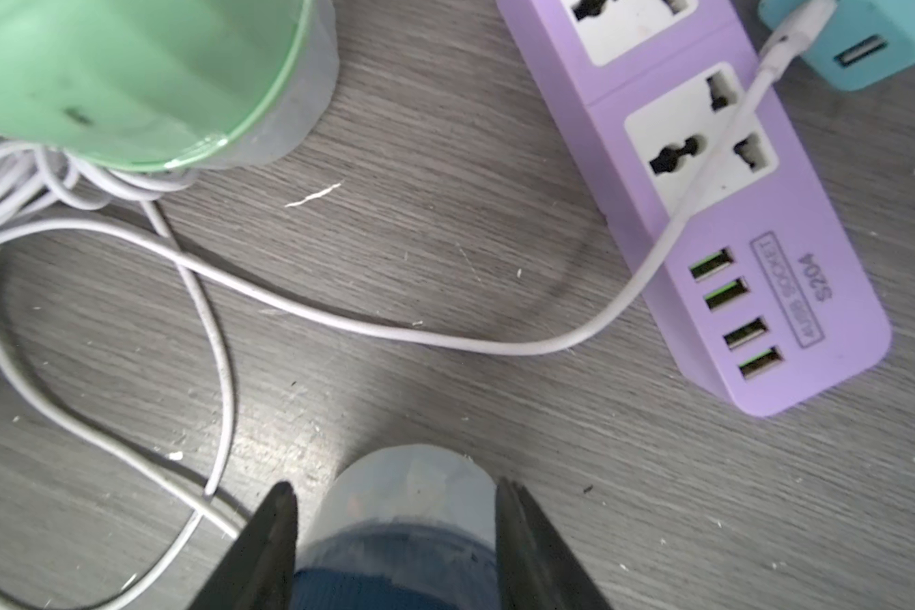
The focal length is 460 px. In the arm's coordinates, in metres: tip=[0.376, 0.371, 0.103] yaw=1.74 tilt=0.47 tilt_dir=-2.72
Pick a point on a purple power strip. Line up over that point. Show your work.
Purple power strip: at (804, 319)
Spot straight below the gripper: (435, 381)
Error right in the picture ≈ 0.110 m
Error up in the picture ≈ 0.030 m
Picture right, in the arm's axes = (cos(yaw), sin(yaw)) = (cos(1.74), sin(1.74)) = (-0.168, 0.986)
Picture up, in the arm's axes = (-sin(yaw), cos(yaw)) = (-0.986, -0.168)
Move = error right × picture right + error up × picture up = 0.110 × (-0.168, 0.986) + 0.030 × (-0.986, -0.168) = (-0.048, 0.103) m
Target = tip + move = (0.376, 0.371) + (-0.048, 0.103) = (0.328, 0.474) m
Length of the move = √((-0.048)² + 0.103²) = 0.114 m
Lined up before moving (within 0.02 m)? 0.114 ≥ 0.02, so no
